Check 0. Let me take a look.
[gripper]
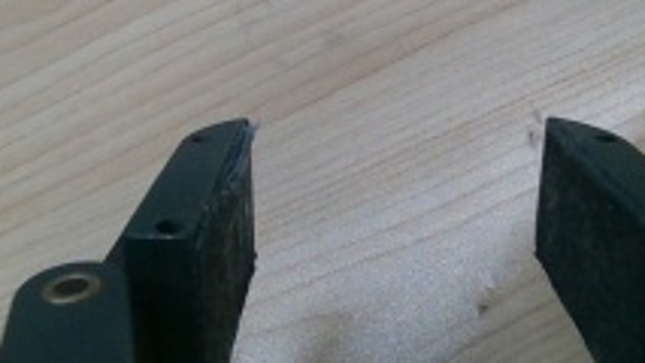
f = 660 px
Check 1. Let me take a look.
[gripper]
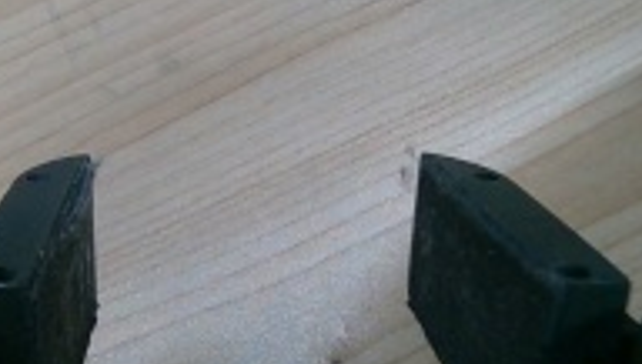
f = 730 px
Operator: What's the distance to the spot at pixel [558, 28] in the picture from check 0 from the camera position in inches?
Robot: 6.7
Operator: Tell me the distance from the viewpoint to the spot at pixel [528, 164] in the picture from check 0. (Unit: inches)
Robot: 6.0
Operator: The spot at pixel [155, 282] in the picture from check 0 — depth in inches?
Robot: 3.0
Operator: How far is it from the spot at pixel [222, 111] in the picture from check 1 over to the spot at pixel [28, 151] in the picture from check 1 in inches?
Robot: 1.8
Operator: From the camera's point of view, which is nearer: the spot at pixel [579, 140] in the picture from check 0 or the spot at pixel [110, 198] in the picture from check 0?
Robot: spot at pixel [579, 140] in the picture from check 0
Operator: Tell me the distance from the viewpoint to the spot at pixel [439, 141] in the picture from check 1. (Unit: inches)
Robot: 6.5
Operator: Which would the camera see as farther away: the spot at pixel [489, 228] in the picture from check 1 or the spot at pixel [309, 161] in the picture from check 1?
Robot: spot at pixel [309, 161] in the picture from check 1
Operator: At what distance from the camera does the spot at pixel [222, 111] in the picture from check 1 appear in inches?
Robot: 6.6
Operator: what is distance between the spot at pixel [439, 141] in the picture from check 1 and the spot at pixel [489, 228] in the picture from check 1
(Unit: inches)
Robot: 3.1
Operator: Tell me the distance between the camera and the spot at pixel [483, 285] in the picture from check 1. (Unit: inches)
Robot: 3.6
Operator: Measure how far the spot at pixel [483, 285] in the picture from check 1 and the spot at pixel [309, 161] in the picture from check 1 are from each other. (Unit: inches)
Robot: 3.0
